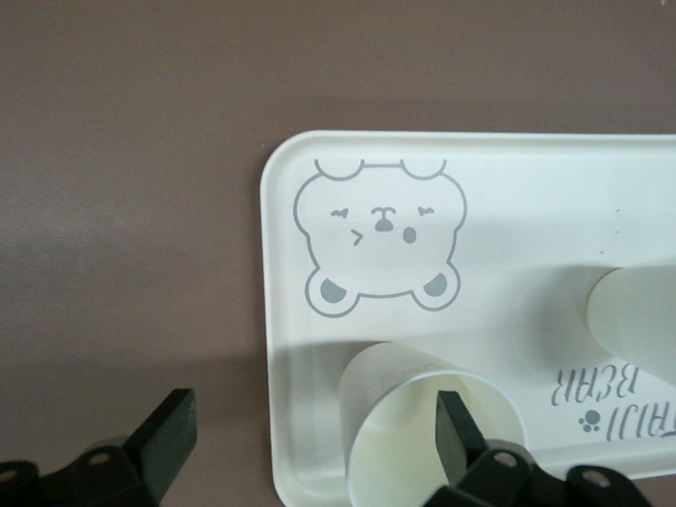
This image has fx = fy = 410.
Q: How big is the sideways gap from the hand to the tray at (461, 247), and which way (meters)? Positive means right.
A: 0.083
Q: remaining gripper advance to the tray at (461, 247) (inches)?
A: 3.5
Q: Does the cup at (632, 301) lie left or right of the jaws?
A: right
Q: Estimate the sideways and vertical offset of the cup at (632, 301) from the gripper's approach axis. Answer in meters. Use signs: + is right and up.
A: 0.175, 0.032
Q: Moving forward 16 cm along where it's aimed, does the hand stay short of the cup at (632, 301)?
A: No
